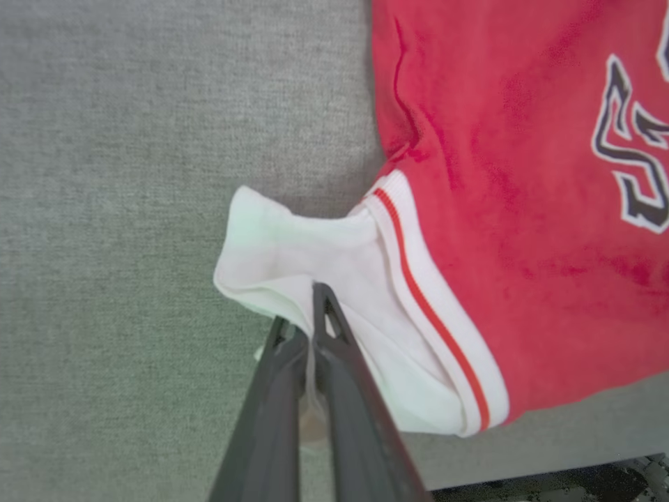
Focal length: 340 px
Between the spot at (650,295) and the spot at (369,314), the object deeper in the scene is the spot at (650,295).
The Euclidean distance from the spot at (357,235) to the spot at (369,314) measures 2.9cm.
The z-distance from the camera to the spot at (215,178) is 12.2cm.
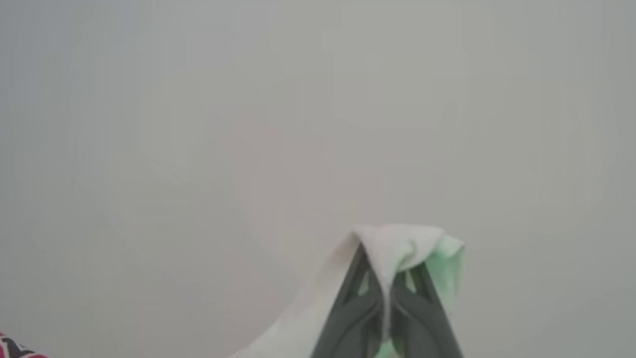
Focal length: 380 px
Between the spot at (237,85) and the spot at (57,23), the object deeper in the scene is the spot at (57,23).
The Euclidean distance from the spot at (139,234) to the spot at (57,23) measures 29.7cm.
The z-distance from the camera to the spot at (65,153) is 54.1cm.
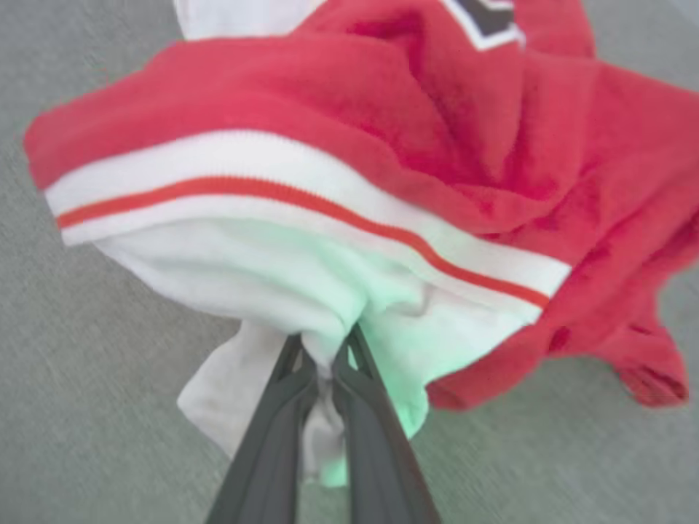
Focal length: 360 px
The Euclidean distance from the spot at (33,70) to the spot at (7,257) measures 9.2cm.
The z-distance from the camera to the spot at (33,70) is 15.7cm.
